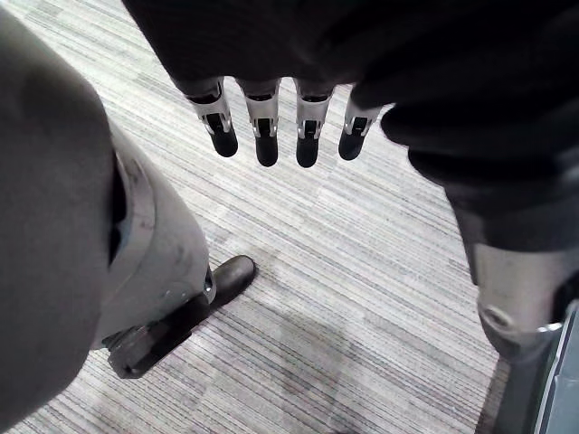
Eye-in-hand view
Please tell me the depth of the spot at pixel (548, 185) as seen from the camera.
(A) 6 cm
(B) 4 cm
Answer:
A
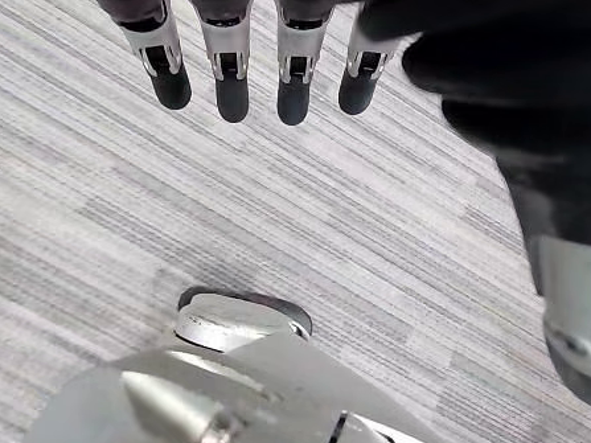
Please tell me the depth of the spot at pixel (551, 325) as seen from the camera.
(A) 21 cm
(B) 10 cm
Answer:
B
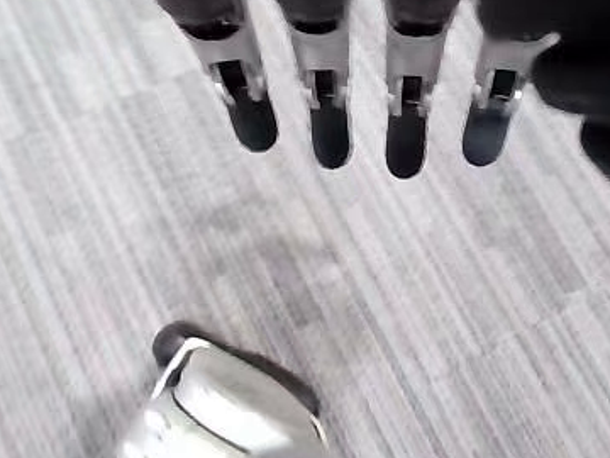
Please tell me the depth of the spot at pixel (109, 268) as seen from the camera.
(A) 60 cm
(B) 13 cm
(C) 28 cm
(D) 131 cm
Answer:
A
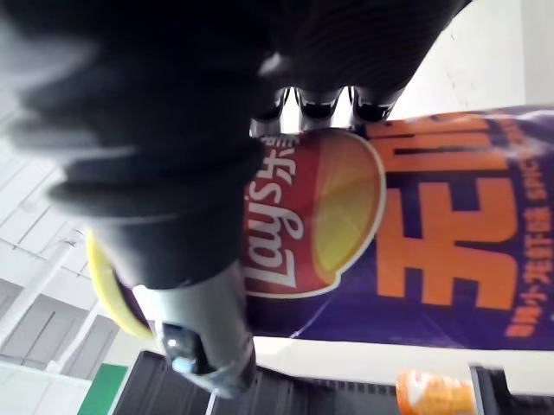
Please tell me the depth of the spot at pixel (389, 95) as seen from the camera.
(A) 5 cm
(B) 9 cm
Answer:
B
